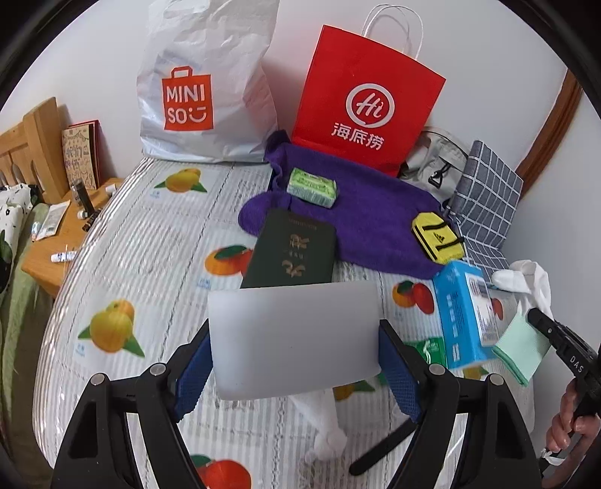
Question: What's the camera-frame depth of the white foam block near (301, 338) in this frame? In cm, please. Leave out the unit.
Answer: 9.7

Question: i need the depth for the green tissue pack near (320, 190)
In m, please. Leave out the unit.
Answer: 0.332

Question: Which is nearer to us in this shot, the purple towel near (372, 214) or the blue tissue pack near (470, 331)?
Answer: blue tissue pack

